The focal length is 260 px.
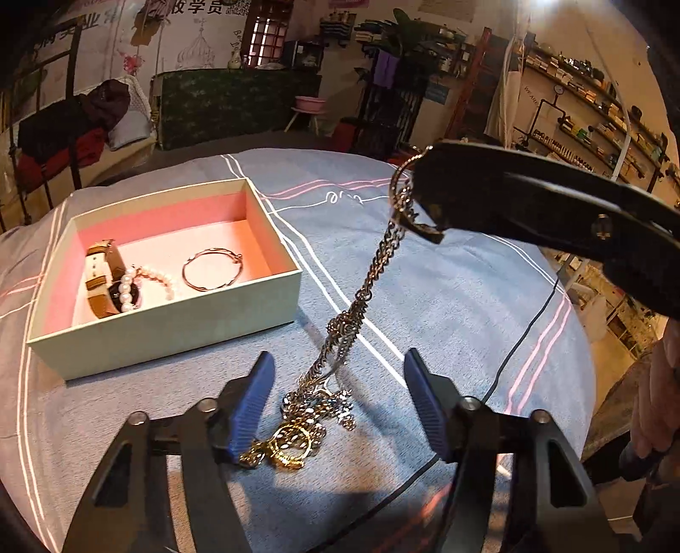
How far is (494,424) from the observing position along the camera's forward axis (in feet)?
0.201

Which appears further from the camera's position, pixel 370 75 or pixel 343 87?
pixel 343 87

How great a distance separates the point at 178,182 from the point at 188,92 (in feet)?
7.131

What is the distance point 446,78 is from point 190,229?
9.079 ft

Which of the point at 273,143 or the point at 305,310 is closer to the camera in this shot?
the point at 305,310

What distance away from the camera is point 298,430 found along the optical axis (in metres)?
0.130

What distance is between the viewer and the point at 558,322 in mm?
241

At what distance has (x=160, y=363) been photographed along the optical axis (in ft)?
0.452

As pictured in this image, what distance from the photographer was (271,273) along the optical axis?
0.717ft

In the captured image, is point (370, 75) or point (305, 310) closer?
point (305, 310)

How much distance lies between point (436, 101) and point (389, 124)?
0.594 meters

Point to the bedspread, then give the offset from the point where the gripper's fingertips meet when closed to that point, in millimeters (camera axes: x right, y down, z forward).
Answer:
[446, 298], offset (103, -24, 107)

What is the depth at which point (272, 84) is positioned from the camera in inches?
80.84

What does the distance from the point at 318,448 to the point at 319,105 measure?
2.965 m

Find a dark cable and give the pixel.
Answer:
(522, 338)

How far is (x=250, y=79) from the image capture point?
1.846m

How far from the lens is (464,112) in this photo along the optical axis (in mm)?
1790

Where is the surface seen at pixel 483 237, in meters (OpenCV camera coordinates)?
(0.225, -0.078, 0.362)

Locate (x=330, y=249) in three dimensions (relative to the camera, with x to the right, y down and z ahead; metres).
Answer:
(-0.010, -0.037, 0.256)
